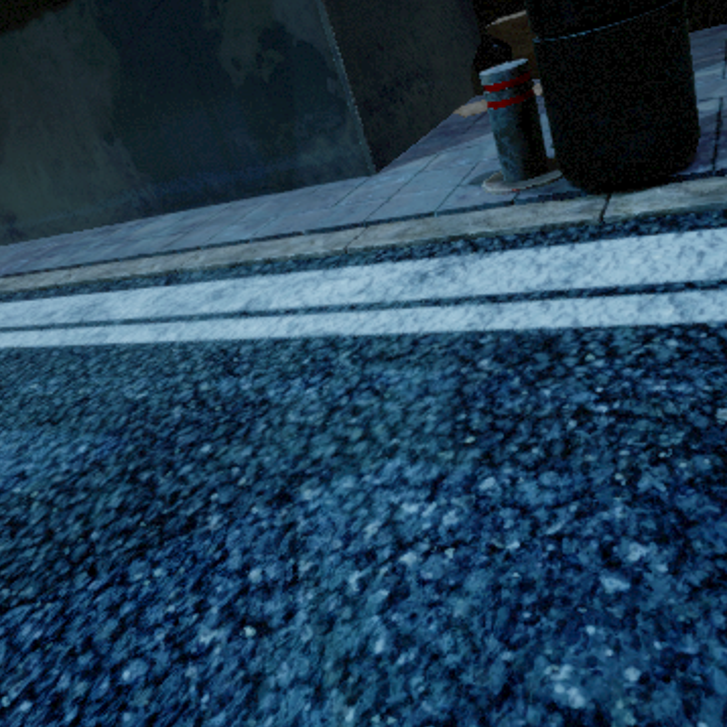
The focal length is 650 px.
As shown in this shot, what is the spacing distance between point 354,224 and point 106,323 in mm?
1438

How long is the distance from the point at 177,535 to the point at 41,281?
149 inches

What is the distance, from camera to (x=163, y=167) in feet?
16.9

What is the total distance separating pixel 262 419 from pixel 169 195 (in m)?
3.82

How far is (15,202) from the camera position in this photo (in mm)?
6314

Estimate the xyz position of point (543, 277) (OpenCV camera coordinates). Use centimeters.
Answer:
(65, -32, 234)

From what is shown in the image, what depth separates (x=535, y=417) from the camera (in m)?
1.68

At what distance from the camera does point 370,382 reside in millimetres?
2080

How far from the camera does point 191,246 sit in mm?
4165

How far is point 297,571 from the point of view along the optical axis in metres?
1.49

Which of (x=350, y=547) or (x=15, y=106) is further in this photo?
(x=15, y=106)

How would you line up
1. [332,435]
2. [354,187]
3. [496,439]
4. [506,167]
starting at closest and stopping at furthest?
[496,439] → [332,435] → [506,167] → [354,187]

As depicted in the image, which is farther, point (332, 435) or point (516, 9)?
point (516, 9)

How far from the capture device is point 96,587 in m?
1.65

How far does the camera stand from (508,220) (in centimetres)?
287

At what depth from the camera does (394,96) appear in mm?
4559

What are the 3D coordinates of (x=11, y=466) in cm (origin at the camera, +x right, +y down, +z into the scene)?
(-127, 36, 237)

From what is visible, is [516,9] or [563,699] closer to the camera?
[563,699]

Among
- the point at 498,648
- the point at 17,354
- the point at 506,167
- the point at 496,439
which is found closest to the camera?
the point at 498,648

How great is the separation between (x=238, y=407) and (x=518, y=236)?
1.42 meters

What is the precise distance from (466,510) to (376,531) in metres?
0.21

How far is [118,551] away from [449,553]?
35.3 inches

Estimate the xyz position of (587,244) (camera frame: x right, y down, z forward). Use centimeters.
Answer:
(88, -47, 252)
